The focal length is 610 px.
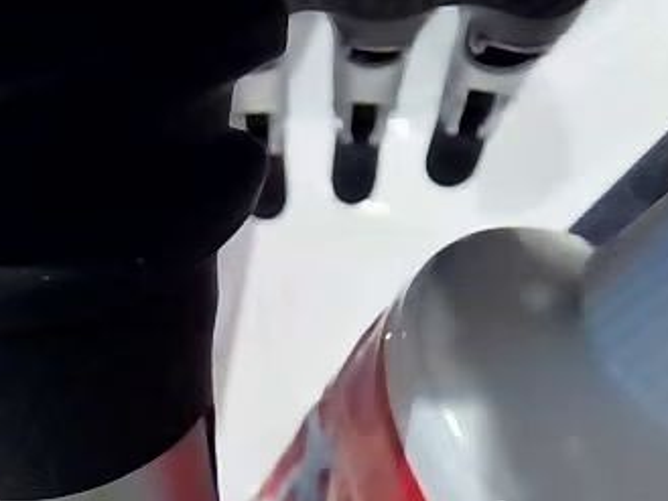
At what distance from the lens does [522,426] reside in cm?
7.1

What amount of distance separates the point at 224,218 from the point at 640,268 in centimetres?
4.8

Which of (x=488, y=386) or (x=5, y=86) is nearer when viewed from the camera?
(x=5, y=86)

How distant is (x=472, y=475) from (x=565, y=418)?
1.3 centimetres

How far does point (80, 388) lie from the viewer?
0.215ft

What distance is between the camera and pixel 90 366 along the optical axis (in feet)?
0.21

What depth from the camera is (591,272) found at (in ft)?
0.27

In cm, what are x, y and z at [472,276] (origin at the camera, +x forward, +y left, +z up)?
(8.5, -1.9, -0.4)

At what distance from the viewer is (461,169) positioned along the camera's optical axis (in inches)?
6.86

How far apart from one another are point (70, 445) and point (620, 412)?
0.209 ft

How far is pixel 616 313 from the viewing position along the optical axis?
7.4 cm

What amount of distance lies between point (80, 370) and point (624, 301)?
0.205 feet

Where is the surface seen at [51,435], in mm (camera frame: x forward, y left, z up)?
(68, 32, -21)

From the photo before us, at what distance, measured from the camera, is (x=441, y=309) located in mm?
83

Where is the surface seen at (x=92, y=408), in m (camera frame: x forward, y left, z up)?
(0.068, 0.027, -0.018)

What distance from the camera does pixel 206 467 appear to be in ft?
0.29

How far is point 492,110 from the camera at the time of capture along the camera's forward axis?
14.8cm

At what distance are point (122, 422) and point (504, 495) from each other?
0.146 ft
